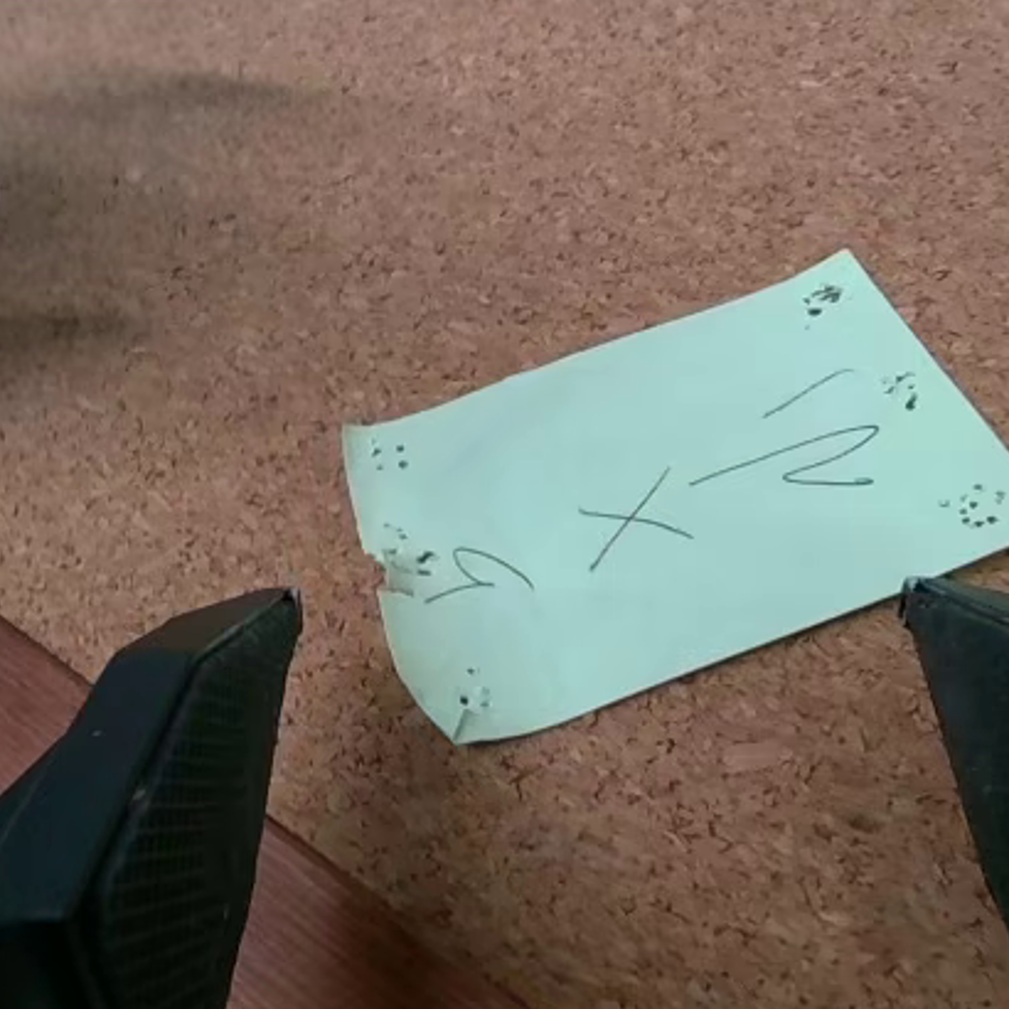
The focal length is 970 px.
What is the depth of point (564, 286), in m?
0.144
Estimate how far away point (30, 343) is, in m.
0.166
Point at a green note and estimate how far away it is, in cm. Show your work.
Location: (677, 515)
Endpoints: (379, 602), (964, 396)
Apparent span = √((964 - 379)² + (602 - 396)²) = 620 px
Real span ≈ 7.7 cm
Distance from the camera = focal length · real span / apparent span = 970 · 7.7 / 620 = 12.0 cm
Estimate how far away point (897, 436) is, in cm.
11.8
